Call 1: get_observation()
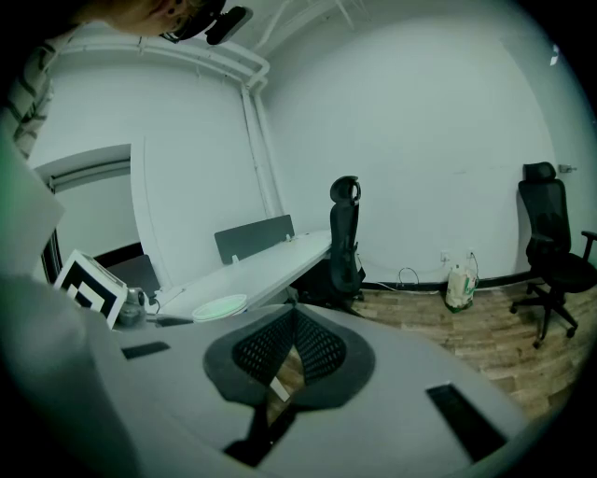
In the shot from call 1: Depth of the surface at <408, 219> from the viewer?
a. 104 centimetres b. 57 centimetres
a
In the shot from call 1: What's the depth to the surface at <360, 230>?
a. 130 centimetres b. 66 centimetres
a
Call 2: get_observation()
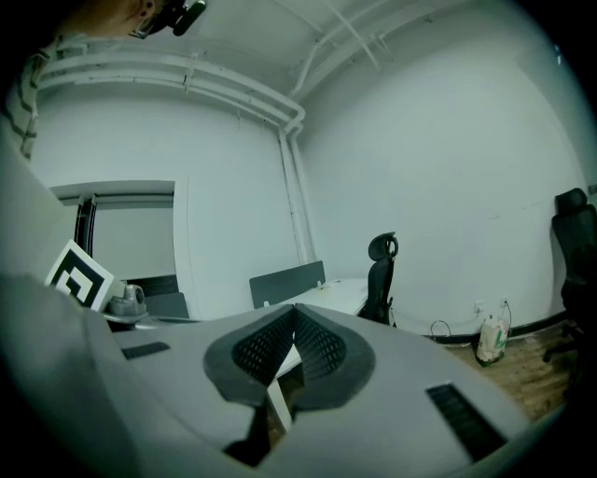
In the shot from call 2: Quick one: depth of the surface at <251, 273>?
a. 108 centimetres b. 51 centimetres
a
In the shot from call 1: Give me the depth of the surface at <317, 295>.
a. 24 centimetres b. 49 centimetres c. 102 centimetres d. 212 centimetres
c
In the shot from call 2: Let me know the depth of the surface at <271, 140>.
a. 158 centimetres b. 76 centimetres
a
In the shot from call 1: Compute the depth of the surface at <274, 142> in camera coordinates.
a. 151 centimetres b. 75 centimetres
a
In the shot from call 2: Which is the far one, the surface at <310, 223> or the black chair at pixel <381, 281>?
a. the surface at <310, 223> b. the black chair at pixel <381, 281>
a
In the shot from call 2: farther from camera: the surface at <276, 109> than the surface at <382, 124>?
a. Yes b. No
a
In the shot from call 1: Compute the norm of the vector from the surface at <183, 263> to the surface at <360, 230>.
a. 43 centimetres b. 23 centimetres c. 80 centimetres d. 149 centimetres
d
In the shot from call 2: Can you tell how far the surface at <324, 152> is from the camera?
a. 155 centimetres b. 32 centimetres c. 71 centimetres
a
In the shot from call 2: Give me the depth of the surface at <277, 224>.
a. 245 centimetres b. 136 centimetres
b
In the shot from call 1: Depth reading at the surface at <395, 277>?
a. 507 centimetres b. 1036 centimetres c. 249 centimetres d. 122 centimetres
d
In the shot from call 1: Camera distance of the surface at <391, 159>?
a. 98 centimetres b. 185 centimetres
a
